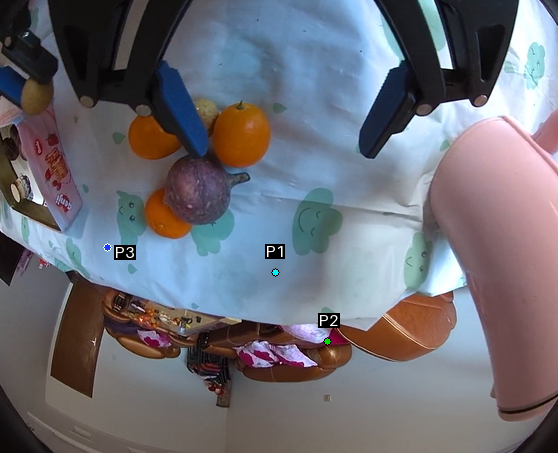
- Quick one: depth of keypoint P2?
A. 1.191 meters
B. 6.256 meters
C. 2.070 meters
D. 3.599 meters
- A
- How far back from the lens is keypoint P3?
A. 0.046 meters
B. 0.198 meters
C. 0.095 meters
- B
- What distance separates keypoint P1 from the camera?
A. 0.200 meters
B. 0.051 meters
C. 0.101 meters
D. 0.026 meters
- A
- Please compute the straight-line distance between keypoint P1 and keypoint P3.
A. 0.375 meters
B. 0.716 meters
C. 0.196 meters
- C
